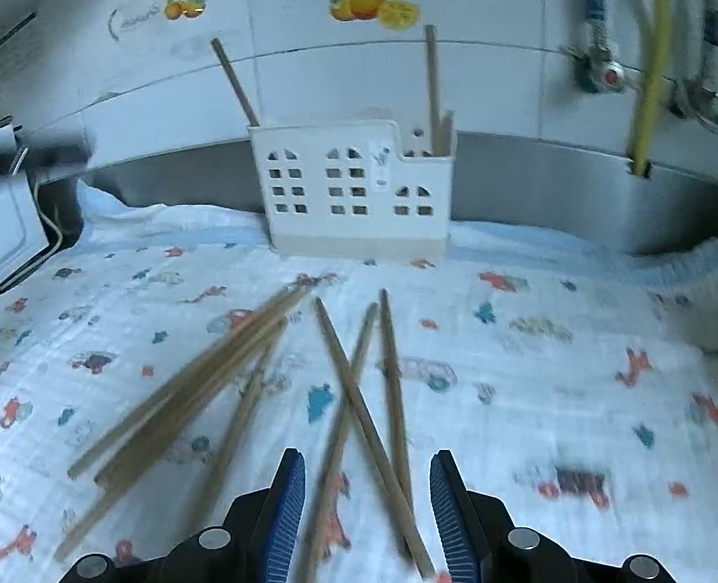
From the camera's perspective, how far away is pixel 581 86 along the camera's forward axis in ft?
1.233

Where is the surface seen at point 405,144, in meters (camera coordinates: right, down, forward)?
(0.046, -0.151, 0.408)

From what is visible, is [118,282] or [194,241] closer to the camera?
[118,282]

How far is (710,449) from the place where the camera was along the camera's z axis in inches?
7.39

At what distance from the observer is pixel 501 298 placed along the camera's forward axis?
34.9cm

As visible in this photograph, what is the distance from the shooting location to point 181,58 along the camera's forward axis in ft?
1.517

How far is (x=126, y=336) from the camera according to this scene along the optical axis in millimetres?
341

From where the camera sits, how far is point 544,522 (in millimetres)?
172

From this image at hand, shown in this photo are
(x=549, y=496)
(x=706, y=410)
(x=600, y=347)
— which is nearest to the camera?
(x=549, y=496)

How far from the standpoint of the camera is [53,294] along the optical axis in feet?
1.455

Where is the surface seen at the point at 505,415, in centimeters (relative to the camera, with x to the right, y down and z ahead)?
(9.0, 7.4, 23.8)

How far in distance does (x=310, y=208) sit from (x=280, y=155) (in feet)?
0.204

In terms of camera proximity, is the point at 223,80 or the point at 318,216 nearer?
the point at 318,216

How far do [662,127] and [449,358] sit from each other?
0.384m

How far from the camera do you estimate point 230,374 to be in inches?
11.29

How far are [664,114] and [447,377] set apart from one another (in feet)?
1.328

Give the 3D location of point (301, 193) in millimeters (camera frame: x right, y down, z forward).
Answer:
(-56, -97, 404)

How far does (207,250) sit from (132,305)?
123 millimetres

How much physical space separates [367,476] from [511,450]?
8.4 centimetres

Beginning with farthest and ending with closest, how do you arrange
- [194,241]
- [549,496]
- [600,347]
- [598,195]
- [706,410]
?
[194,241], [598,195], [600,347], [706,410], [549,496]

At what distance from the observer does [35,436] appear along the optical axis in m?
0.239

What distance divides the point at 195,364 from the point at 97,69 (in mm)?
527

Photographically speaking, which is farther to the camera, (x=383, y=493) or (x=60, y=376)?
(x=60, y=376)
